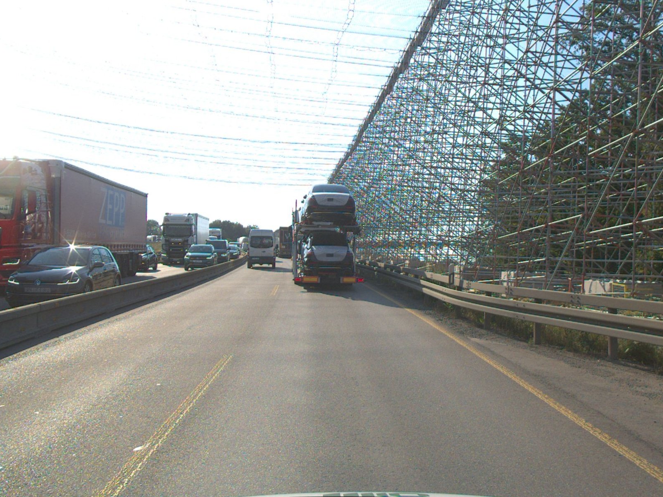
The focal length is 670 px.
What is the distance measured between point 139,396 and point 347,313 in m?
9.41

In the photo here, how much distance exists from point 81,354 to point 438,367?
15.9ft

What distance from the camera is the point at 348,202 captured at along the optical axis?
23.6 metres

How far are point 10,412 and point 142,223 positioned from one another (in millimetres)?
28644

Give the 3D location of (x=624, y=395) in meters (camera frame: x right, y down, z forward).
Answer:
(3.13, 1.50, 7.13)

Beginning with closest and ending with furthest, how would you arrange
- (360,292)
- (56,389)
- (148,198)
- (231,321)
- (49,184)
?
(56,389)
(231,321)
(49,184)
(360,292)
(148,198)

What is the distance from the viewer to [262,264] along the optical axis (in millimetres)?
46866

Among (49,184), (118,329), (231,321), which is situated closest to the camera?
(118,329)

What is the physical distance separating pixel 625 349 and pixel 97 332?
8666 millimetres

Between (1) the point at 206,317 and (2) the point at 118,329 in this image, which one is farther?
(1) the point at 206,317

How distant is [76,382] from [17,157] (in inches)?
545

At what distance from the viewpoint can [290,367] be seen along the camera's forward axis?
8.74 m

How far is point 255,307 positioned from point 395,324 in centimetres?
477

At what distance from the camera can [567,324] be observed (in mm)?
10376

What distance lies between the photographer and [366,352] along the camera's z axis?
10024 mm

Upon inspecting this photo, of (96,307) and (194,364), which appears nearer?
(194,364)

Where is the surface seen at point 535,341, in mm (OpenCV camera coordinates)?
(3598, 1559, 11742)

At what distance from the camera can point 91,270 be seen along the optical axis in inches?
643

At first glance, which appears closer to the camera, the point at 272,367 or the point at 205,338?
the point at 272,367

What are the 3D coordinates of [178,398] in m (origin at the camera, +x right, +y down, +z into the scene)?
(-1.56, 1.46, 6.87)

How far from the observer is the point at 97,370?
822cm

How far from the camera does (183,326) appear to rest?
12611mm

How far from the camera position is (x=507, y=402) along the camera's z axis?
6816 mm
